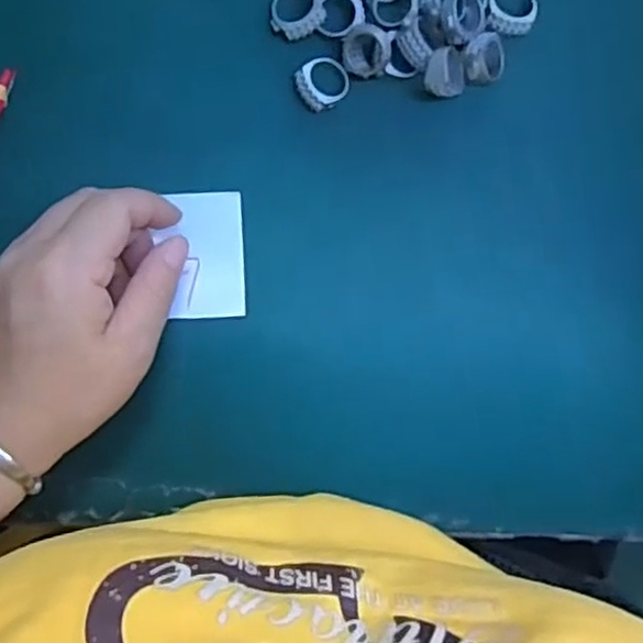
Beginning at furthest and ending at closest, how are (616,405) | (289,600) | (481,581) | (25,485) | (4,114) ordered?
(616,405) → (4,114) → (25,485) → (481,581) → (289,600)

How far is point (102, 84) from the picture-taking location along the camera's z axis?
1.079 feet

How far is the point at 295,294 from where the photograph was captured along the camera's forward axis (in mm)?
341

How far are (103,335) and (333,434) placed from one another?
4.71 inches

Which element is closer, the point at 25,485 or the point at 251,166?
the point at 25,485

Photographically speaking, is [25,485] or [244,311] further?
[244,311]

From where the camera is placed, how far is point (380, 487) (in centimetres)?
34.5

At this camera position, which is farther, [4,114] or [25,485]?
[4,114]

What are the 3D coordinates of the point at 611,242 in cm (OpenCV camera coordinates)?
(13.4, -3.9, 36.8)

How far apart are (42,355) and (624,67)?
29.4 centimetres

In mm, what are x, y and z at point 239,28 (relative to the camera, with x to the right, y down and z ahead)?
(-39, -139, 333)

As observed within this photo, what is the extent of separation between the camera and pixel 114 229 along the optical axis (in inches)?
10.78

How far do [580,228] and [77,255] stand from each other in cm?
23.5

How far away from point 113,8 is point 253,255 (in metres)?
0.136

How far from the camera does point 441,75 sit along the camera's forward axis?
33.2cm

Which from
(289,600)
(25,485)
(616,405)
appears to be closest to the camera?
(289,600)

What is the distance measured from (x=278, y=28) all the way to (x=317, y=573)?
0.236m

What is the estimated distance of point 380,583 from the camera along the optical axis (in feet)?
0.776

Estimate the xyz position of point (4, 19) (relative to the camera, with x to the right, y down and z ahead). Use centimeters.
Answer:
(-14.8, -14.2, 31.5)

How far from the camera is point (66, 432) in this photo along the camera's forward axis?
279 millimetres

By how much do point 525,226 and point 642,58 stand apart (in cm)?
9.7

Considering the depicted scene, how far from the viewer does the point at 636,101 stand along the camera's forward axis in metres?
0.360

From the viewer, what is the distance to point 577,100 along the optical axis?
356mm
